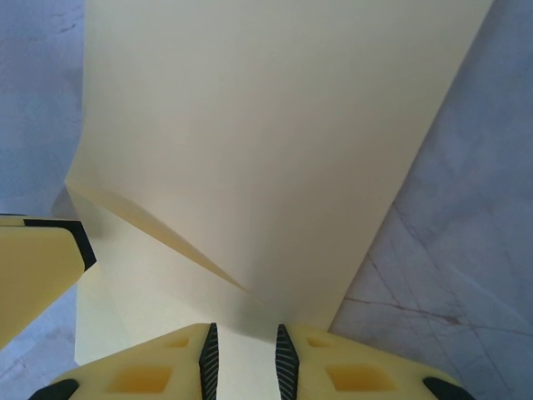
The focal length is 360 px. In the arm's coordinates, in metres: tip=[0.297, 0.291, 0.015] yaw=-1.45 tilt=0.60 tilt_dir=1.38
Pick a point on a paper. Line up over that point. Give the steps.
Paper: pixel (260, 115)
Where the gripper would land: (260, 329)
Gap right in the image ≈ 0.002 m
Gap up in the image ≈ 0.056 m
Image right, in the arm's axes = (cos(yaw), sin(yaw)) = (cos(-1.45), sin(-1.45)) = (0.121, -0.993)
Image up, in the arm's axes = (-sin(yaw), cos(yaw)) = (0.993, 0.121)
Move = gap right × image right + gap up × image up = 0.002 × (0.121, -0.993) + 0.056 × (0.993, 0.121) = (0.056, 0.005) m
Target = tip + move = (0.297, 0.291) + (0.056, 0.005) = (0.353, 0.296) m
Length of the move = √(0.056² + 0.005²) = 0.056 m
Lined up already (within 0.02 m)? 0.056 ≥ 0.02, so no
